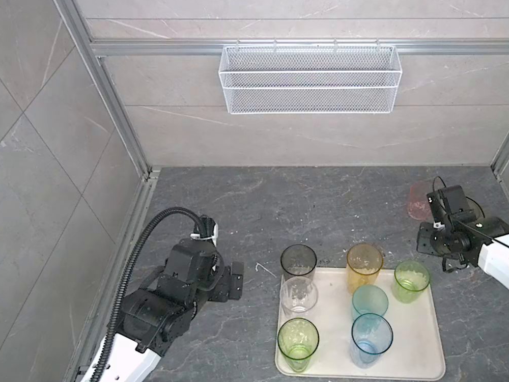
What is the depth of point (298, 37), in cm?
93.2
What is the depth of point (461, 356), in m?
0.85
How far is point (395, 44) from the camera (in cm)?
93.2
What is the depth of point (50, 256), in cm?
81.9
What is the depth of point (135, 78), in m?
1.02
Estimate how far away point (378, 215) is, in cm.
111.4
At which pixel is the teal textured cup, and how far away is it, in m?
(367, 299), 0.878 m
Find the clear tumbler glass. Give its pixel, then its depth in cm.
(299, 294), 86.9 cm
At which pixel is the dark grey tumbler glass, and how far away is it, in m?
(295, 261), 0.858 m
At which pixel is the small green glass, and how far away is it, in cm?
(411, 277), 95.3 cm
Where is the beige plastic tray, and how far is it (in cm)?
(359, 335), 74.4 cm
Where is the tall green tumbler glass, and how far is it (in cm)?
(298, 344), 84.6 cm
